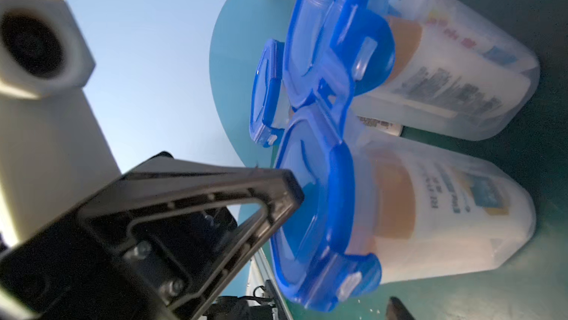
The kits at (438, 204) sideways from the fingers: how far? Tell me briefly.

5.9 centimetres right or so.

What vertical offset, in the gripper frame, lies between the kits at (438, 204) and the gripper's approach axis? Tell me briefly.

2.2 centimetres up in the tool frame.

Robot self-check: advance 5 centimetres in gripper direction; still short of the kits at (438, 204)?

no

